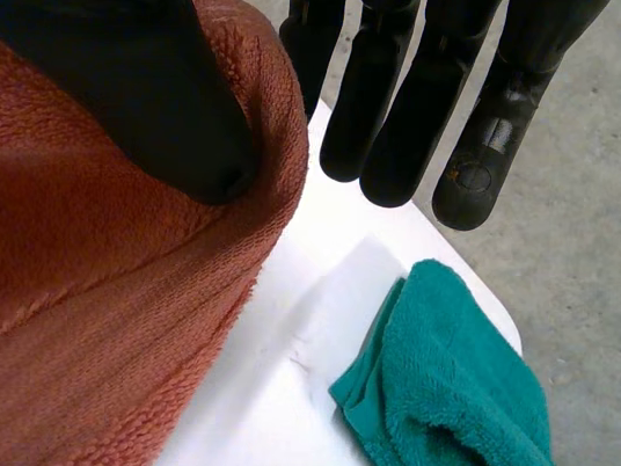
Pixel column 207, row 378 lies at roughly 9.0 inches from the camera.
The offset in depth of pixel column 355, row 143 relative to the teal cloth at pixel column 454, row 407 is -3.3 inches.
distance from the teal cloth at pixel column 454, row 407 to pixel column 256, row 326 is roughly 4.6 inches
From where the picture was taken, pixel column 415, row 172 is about 5.2 inches away.
